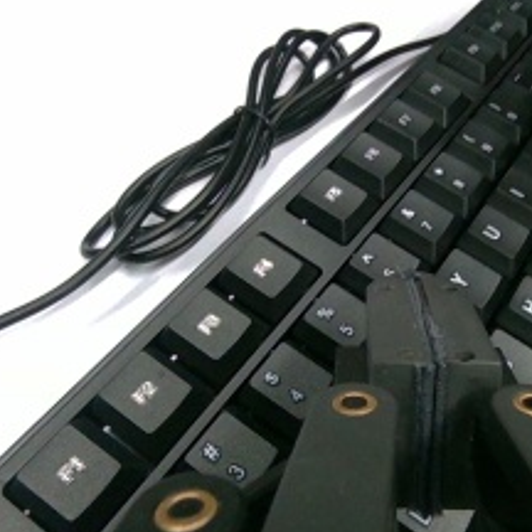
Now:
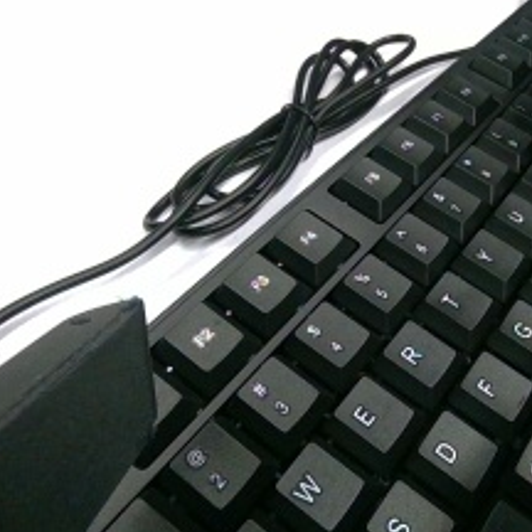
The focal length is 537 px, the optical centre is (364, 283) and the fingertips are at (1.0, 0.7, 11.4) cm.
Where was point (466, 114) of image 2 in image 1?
[436, 115]
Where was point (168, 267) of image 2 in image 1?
[111, 297]
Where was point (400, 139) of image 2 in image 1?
[364, 146]
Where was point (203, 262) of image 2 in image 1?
[150, 291]
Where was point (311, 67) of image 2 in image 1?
[266, 62]
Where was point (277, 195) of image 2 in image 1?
[231, 210]
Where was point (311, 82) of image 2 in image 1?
[267, 79]
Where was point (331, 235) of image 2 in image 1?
[289, 262]
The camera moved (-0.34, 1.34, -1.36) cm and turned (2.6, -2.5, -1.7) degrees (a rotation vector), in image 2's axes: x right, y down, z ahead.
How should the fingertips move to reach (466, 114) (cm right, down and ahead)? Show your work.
Match in image 1: (436, 115)
Lens distortion: small
With the camera's turn undone = (436, 115) rotated by (-2.6, 2.5, 1.7) degrees = (463, 143)
Shift in y = 143 - 114 = 29 px
Pixels from centre = 143 - 283 = -140 px
Depth = (focal length · move down - pixels from centre · move ahead) / shift = (537 · 1.34 - (-140) · (-1.36)) / 29 = (719.58 - 190.4) / 29 = 529.18 / 29 = 18.2 cm
Right of the camera = (x - centre x) · depth / focal length = (466 - 364) · 18.2 / 537 = 3.5 cm
Down from the camera = (y - centre y) · depth / focal length = (114 - 283) · 18.2 / 537 = -5.7 cm
Offset = (right, down, depth) - fingertips = (3.5, -5.7, 18.2) - (1.0, 0.7, 11.4) = (2.5, -6.4, 6.8) cm
Would the fingertips close on that exact spot? no
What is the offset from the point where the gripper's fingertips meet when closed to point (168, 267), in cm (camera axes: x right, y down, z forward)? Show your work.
Match in image 1: (111, 297)
Lens distortion: small
With the camera's turn undone = (111, 297) rotated by (-2.6, 2.5, 1.7) degrees = (138, 314)
Shift in y = 314 - 267 = 47 px
Pixels from centre = 314 - 283 = 31 px
Depth = (focal length · move down - pixels from centre · move ahead) / shift = (537 · 1.34 - 31 · (-1.36)) / 47 = (719.58 - (-42.16)) / 47 = 761.74 / 47 = 16.2 cm
Right of the camera = (x - centre x) · depth / focal length = (168 - 364) · 16.2 / 537 = -5.9 cm
Down from the camera = (y - centre y) · depth / focal length = (267 - 283) · 16.2 / 537 = -0.5 cm
Offset = (right, down, depth) - fingertips = (-5.9, -0.5, 16.2) - (1.0, 0.7, 11.4) = (-6.9, -1.2, 4.8) cm
Would the fingertips close on that exact spot? no
